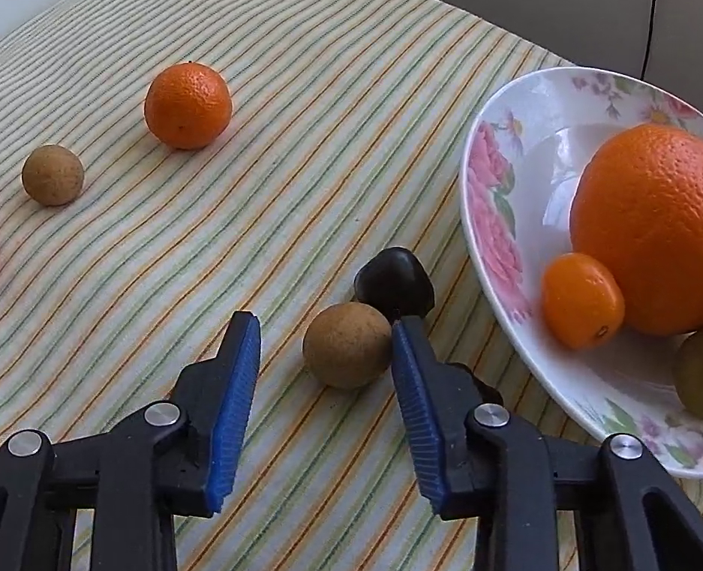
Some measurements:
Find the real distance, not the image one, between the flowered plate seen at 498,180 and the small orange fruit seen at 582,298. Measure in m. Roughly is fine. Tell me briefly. Just about 0.05 metres.
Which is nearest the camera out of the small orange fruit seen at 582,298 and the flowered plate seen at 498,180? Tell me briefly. The closer one is the small orange fruit.
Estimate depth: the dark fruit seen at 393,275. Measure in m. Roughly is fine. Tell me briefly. Around 0.13 metres.
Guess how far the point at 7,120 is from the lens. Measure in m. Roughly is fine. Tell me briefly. Somewhere near 0.18 metres.
